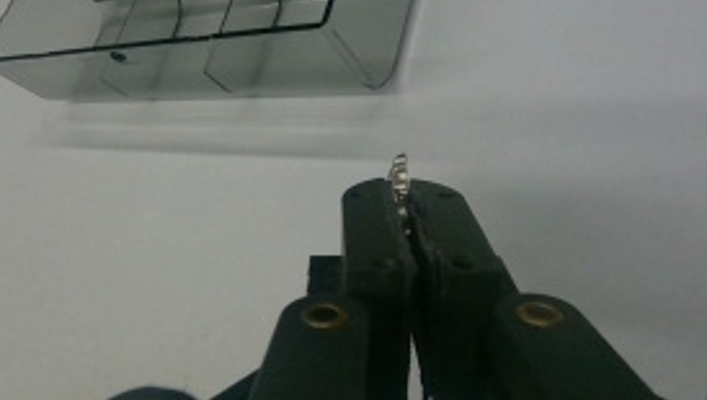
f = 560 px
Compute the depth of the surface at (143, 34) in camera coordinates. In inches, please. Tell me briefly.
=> Maybe 10.3in.
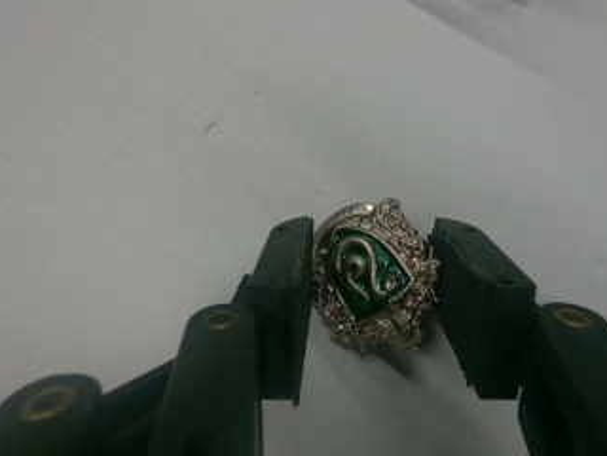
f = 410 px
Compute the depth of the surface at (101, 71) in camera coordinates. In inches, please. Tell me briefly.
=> Maybe 5.8in.
